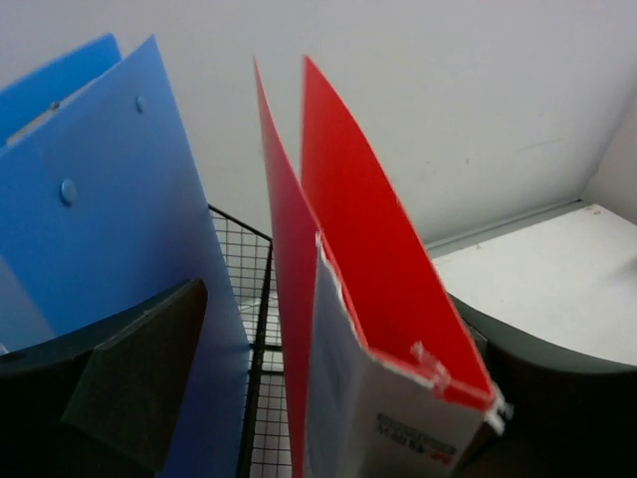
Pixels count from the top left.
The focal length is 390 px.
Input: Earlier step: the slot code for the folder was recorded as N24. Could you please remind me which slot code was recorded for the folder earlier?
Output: The slot code recorded earlier was N24.
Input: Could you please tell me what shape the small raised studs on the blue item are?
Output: Round
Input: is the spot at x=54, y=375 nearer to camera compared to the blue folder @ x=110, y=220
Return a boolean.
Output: true
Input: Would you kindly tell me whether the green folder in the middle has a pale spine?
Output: The folder is red, not green.
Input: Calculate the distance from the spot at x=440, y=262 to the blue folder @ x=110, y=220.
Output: about 59.2 centimetres
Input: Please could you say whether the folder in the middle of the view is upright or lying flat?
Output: Upright
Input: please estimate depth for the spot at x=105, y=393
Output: about 8.4 centimetres
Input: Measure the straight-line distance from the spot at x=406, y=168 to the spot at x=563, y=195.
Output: about 58.8 centimetres
